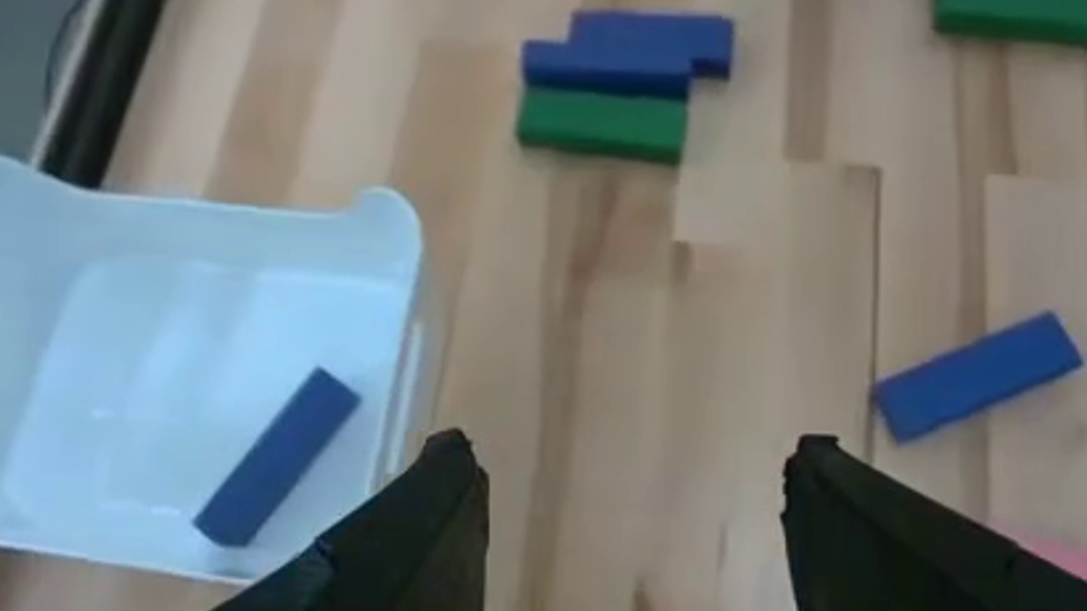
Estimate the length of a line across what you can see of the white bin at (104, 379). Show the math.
Physical span: about 14.2 cm
Opposite edges: (83, 558), (139, 198)
Span in the image = sqrt((139 - 83)^2 + (558 - 198)^2) = 364 px
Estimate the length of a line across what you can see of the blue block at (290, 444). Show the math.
Physical span: about 7.5 cm
Opposite edges: (213, 542), (340, 383)
Span in the image = sqrt((340 - 213)^2 + (542 - 383)^2) = 203 px
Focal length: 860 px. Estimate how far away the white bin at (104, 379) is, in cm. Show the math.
Depth = focal length * physical span / span in the image = 860 * 14.2 / 364 = 33.5 cm
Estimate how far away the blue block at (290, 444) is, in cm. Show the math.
Depth = focal length * physical span / span in the image = 860 * 7.5 / 203 = 31.8 cm
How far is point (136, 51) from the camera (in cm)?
42.5
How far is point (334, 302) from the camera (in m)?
0.371
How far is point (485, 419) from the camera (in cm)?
35.3
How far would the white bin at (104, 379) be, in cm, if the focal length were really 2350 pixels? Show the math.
Depth = focal length * physical span / span in the image = 2350 * 14.2 / 364 = 91.7 cm
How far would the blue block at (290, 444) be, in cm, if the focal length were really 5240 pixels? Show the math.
Depth = focal length * physical span / span in the image = 5240 * 7.5 / 203 = 193.6 cm
